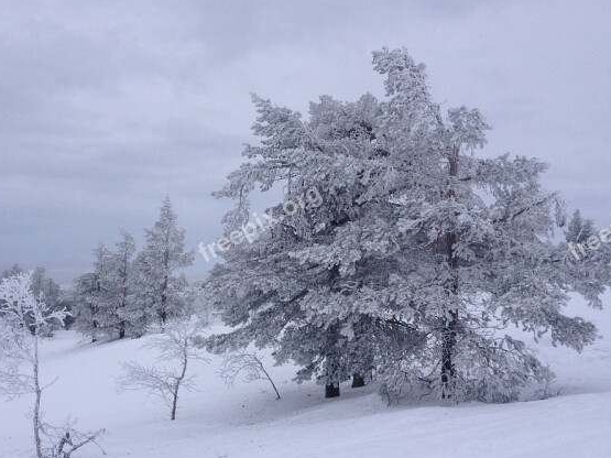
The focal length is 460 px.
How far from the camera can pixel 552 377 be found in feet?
32.4

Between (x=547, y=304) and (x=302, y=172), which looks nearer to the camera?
(x=547, y=304)

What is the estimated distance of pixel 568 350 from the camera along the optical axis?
16.5 meters

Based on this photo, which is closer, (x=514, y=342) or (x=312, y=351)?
(x=514, y=342)

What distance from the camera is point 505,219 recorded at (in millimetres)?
10324

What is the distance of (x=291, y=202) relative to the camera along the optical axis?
1140 centimetres

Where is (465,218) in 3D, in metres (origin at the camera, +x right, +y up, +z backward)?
(3.13, 0.19, -9.16)

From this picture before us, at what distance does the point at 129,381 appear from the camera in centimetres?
1433

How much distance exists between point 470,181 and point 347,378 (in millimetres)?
6117

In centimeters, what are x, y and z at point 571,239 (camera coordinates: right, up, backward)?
(571, -24, -1006)

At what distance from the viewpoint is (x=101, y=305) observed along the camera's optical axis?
120ft

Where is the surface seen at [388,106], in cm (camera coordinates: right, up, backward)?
(188, 280, -1074)

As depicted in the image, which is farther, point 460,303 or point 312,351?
point 312,351

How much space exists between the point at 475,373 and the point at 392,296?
2.74m

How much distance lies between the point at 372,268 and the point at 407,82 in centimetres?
439

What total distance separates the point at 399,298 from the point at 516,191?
3.61 metres

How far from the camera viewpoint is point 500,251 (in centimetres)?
1040

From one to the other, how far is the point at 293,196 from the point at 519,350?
20.4 ft

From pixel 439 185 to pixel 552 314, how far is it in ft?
11.6

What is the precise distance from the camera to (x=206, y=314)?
1451cm

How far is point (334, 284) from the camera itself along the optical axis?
11506 mm
